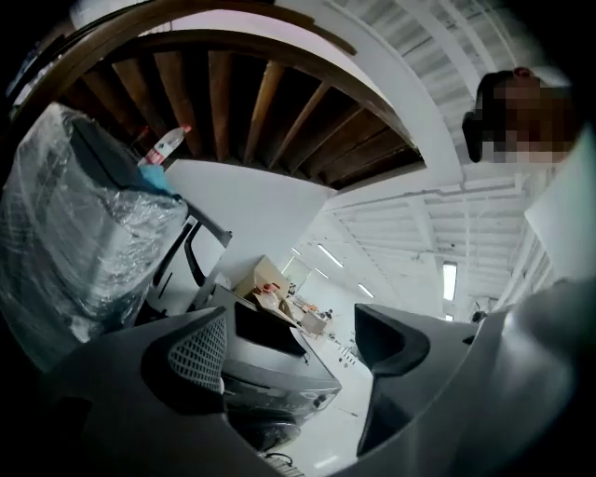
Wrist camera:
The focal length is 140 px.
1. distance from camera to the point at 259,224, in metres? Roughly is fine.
1.61
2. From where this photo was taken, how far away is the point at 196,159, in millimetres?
1193
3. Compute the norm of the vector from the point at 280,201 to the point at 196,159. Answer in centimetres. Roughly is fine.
106
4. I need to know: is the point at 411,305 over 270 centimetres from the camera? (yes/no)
Yes.
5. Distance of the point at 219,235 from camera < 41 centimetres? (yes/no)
No.
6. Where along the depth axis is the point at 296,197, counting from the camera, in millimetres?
1763
